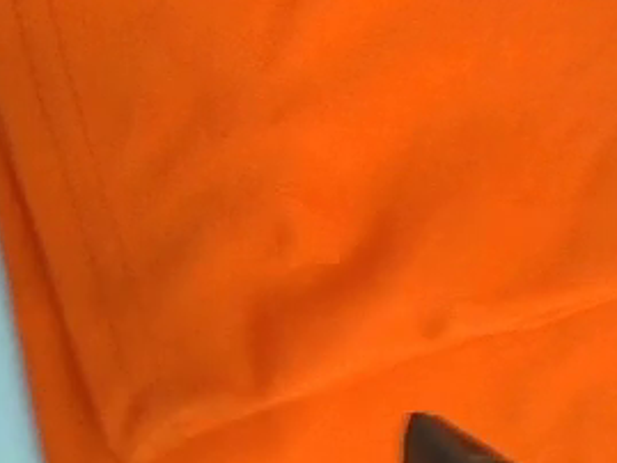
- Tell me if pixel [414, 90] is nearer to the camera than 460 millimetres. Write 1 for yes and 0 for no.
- 1
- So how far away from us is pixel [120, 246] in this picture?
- 19.1 centimetres
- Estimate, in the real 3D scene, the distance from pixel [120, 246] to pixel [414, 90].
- 7.1 centimetres
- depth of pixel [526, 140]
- 20.8 centimetres
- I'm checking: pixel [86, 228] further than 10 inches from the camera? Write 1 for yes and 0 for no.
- 0
